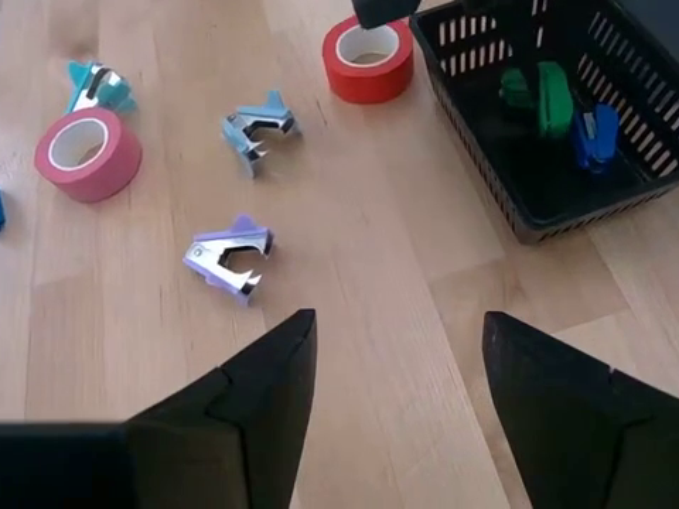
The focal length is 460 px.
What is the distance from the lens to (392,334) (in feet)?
0.81

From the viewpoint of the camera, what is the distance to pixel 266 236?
260mm

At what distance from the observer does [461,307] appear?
245 millimetres

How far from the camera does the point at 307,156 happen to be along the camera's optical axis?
307 millimetres

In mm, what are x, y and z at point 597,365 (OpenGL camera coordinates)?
(43, -18, -74)

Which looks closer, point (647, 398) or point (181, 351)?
point (647, 398)

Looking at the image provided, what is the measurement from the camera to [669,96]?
0.23 m

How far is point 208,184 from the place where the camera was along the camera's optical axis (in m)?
0.31

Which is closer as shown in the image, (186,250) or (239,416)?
(239,416)

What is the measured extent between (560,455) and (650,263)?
0.21 meters

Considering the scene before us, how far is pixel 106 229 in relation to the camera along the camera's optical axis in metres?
0.31

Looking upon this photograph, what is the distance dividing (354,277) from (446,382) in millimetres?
76

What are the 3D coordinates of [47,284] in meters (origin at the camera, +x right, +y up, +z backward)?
(-0.184, -0.019, -0.298)

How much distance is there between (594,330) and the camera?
22.8 centimetres

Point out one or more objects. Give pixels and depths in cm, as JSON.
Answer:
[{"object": "red tape roll", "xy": [369, 60], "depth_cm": 32.6}, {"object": "pink-red tape roll", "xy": [89, 153], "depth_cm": 32.5}]

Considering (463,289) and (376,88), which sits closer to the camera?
(463,289)

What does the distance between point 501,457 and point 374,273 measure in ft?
0.37

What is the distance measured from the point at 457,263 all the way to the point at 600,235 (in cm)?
8.1
